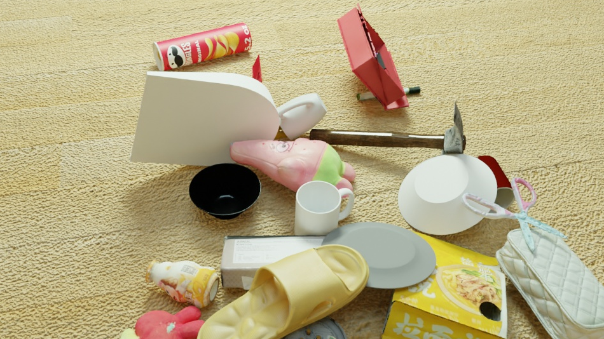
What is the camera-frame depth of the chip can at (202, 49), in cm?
135.5
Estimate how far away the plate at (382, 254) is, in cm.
90.7
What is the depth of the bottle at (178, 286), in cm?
89.4
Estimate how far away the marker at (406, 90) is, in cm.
129.2
